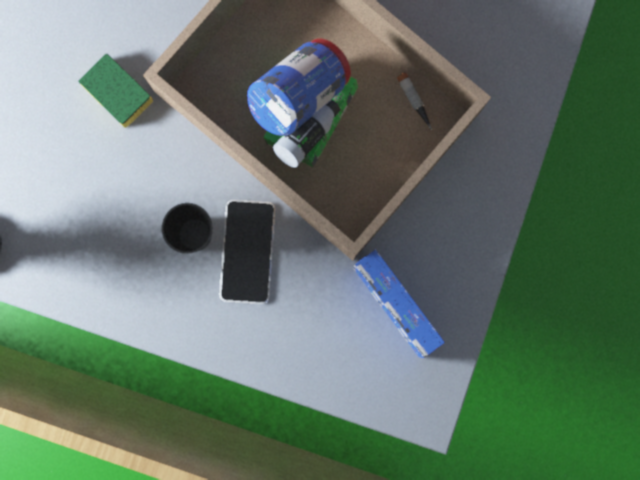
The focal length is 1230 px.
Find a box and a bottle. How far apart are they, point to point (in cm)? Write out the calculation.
Box: at (398, 304), depth: about 175.9 cm
Bottle: at (306, 135), depth: about 174.5 cm
Offset in the image plane: about 27.5 cm
Depth offset = 175.9 - 174.5 = 1.4 cm
Distance = sqrt(offset in the image plane^2 + depth offset^2) = sqrt(27.5^2 + 1.4^2) = 27.5 cm
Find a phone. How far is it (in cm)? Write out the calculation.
Location: (247, 252)
Edges: (243, 302), (251, 201)
Apparent size = sqrt((251 - 243)^2 + (302 - 201)^2) = 101 px
Actual size: about 15.4 cm
Depth = focal length * actual size / apparent size = 1230 * 15.4 / 101 = 187.5 cm
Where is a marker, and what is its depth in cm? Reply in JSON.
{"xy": [413, 97], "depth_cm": 186.0}
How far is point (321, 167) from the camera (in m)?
1.868
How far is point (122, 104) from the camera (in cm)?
184.2
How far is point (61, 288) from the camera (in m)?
1.856
